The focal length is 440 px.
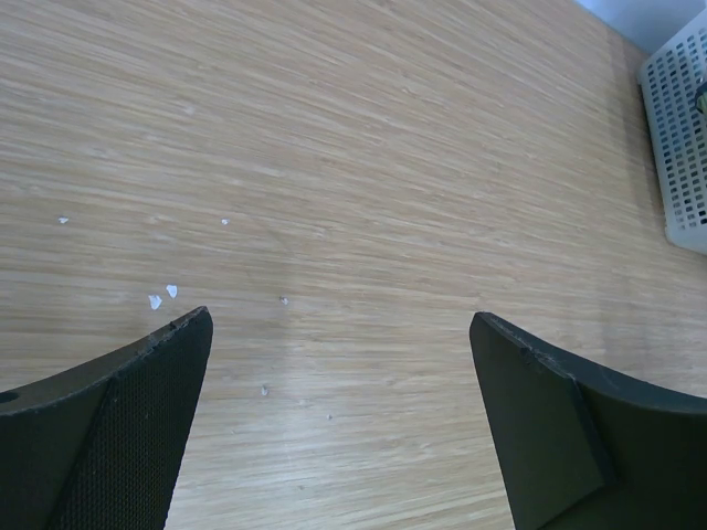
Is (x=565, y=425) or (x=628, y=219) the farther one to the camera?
(x=628, y=219)

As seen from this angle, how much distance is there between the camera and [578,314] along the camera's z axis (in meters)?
0.430

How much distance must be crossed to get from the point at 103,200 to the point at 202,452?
0.142 metres

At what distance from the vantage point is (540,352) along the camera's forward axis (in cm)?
10.3

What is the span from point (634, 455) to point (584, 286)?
1.400 ft

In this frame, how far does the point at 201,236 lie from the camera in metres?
0.250

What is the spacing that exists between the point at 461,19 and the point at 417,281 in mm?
284

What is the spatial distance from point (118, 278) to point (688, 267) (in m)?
0.689

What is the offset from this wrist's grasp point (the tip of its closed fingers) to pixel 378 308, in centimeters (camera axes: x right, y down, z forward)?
(2.0, 1.1, 15.5)

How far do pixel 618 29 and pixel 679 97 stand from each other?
0.491ft

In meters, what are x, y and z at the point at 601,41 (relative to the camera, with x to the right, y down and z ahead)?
(0.343, -0.314, 0.595)

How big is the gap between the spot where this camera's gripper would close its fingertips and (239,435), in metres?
0.131

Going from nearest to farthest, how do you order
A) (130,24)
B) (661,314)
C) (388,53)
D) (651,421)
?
(651,421), (130,24), (388,53), (661,314)

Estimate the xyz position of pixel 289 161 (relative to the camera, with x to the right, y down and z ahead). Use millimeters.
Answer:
(-43, -71, 292)

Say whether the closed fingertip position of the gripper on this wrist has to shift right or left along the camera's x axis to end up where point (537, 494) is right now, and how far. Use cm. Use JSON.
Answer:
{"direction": "right", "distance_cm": 4.6}

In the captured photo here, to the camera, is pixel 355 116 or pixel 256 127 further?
pixel 355 116

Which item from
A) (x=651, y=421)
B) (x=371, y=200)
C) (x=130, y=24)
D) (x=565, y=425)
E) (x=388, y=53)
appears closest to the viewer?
(x=651, y=421)

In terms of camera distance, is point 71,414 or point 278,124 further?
point 278,124

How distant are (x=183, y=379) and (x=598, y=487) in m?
0.103

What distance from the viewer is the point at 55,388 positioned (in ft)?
0.269

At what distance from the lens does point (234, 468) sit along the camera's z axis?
23.3cm

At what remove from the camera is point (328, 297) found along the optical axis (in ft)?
0.937

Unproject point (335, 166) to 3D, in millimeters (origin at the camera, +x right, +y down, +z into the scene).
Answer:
(-14, -72, 311)

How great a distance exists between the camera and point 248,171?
0.274 metres

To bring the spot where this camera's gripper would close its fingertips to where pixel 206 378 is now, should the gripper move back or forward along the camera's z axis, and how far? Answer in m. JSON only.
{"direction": "forward", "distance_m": 0.086}

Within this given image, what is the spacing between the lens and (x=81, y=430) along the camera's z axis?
76mm

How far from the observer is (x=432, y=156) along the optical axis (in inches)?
14.41
